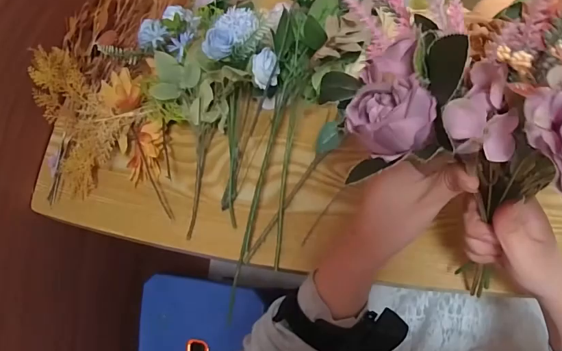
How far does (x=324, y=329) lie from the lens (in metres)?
0.330

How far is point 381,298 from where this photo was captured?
56.4 cm

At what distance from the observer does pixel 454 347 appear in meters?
0.479

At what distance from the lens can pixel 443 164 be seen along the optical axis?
265 mm

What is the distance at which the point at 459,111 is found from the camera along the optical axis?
0.184 metres

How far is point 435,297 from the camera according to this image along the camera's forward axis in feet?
1.810

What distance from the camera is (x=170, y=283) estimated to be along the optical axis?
81.0 centimetres

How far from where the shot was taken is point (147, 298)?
80.7cm
